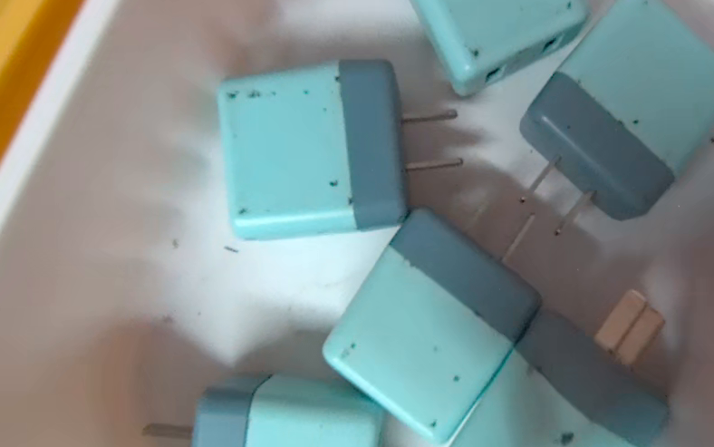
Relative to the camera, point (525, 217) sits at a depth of 18 centimetres.
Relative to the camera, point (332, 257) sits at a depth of 19 centimetres.
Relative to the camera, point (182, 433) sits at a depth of 19 centimetres.
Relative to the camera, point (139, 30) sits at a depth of 15 centimetres.
